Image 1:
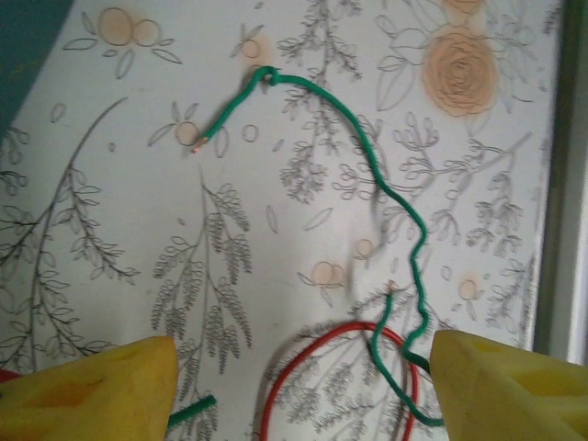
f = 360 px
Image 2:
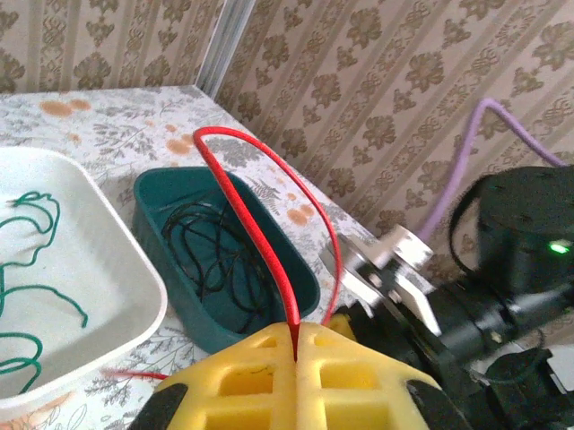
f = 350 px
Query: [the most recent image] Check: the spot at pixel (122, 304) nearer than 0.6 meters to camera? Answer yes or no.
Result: yes
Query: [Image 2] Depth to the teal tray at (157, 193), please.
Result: 0.445 meters
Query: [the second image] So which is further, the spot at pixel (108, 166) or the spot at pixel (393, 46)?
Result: the spot at pixel (393, 46)
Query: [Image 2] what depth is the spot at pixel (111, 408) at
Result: 0.288 meters
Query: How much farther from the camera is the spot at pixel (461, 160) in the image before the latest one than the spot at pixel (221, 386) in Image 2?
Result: 0.090 meters
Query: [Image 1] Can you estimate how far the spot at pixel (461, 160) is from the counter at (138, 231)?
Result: 0.137 meters
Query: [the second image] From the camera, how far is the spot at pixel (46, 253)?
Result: 0.349 meters
